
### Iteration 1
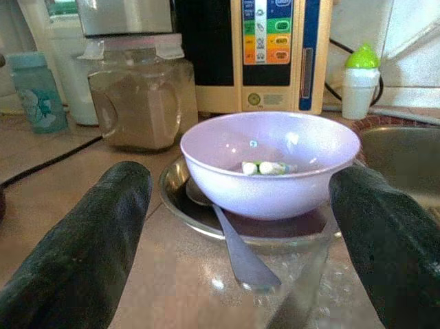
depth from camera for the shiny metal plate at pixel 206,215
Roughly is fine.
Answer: Approx. 223 mm.
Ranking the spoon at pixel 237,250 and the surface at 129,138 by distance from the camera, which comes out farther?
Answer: The surface at 129,138.

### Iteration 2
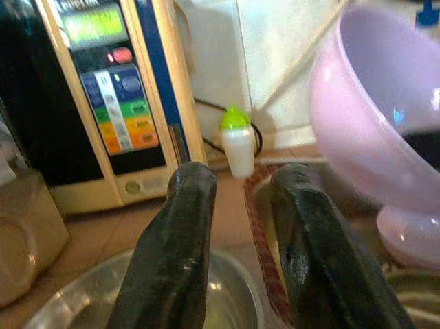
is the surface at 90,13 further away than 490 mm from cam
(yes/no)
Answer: No.
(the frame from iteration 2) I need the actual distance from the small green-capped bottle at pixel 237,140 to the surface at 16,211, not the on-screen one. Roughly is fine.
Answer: Approx. 276 mm.
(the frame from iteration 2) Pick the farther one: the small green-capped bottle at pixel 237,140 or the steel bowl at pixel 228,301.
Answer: The small green-capped bottle.

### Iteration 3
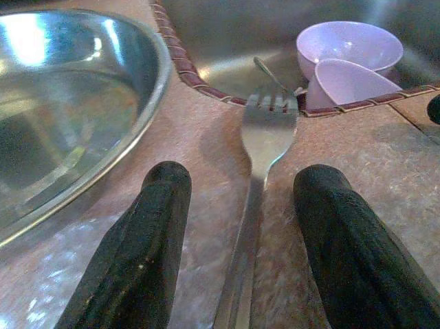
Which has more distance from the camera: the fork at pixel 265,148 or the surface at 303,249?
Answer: The fork at pixel 265,148.
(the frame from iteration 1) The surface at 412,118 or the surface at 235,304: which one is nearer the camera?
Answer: The surface at 235,304.
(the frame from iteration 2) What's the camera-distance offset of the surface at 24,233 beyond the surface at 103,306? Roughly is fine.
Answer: Approx. 46 mm.
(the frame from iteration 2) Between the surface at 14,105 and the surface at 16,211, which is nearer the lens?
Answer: The surface at 16,211.
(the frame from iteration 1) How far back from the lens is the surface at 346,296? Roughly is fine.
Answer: Approx. 168 mm.
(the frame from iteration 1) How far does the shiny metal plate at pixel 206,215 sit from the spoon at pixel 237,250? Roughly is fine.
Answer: Approx. 72 mm.
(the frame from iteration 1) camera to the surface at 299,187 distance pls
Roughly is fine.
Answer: Approx. 183 mm.
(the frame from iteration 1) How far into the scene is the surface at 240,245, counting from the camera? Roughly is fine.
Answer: Approx. 160 mm.
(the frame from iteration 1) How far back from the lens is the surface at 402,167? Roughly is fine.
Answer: Approx. 454 mm.
